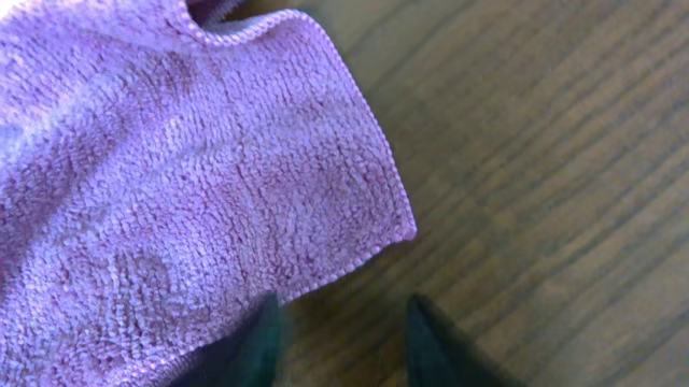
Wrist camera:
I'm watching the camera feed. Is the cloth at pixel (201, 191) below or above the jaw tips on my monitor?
The cloth at pixel (201, 191) appears above the jaw tips in the 2D image.
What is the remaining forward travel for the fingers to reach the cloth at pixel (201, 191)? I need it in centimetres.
Approximately 3.1 cm.
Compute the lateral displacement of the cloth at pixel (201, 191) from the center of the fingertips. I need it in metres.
About 0.045 m left.
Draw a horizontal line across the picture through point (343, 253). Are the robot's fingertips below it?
Yes.
